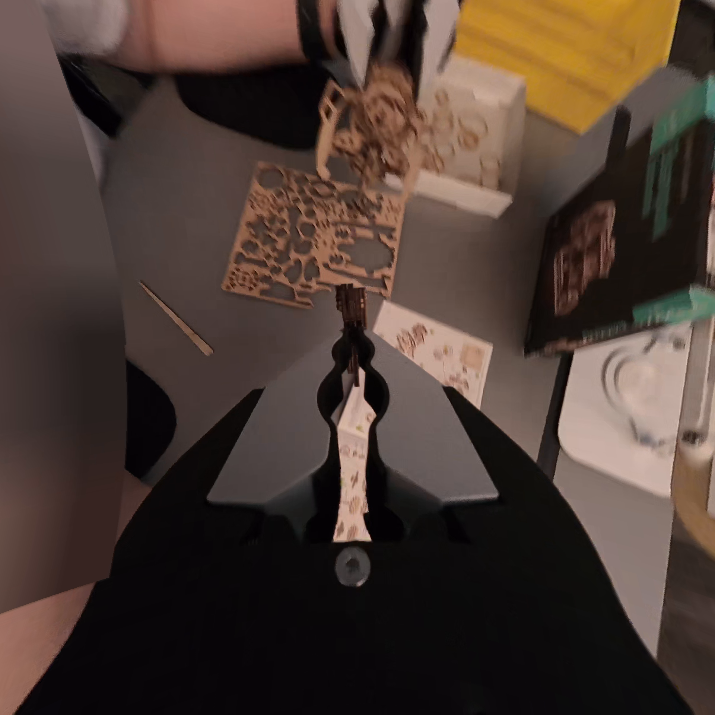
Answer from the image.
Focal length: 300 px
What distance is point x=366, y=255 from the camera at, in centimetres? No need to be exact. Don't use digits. thirty-five centimetres
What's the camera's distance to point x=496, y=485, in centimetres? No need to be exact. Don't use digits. seven centimetres
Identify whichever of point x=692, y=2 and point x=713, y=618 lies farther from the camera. point x=692, y=2
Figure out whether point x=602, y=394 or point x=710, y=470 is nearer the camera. point x=710, y=470
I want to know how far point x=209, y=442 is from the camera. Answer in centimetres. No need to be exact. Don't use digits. eight centimetres
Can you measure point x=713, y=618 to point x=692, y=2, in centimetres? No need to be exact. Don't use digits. two hundred ninety-seven centimetres
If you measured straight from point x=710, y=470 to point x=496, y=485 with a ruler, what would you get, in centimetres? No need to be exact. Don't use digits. twenty-six centimetres
